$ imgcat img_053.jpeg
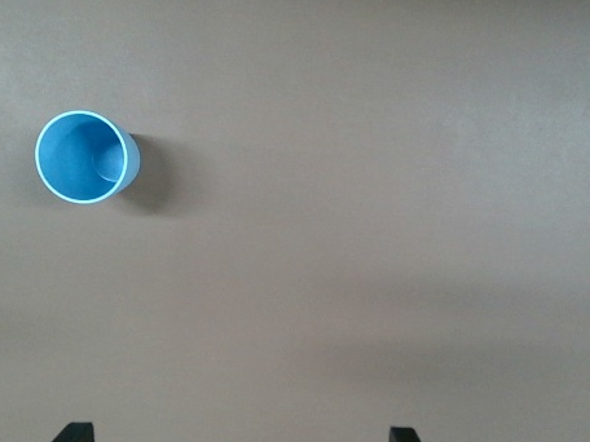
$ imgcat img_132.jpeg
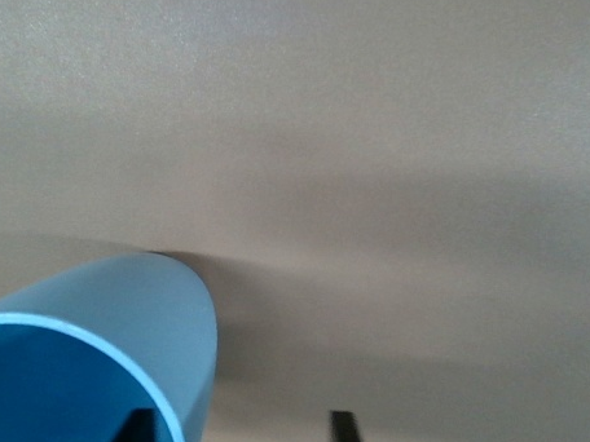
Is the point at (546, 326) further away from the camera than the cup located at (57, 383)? yep
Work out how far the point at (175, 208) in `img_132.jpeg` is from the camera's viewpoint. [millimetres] 209
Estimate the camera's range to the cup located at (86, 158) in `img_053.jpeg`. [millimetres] 515
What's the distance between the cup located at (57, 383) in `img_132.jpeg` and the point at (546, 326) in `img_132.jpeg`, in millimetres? 201
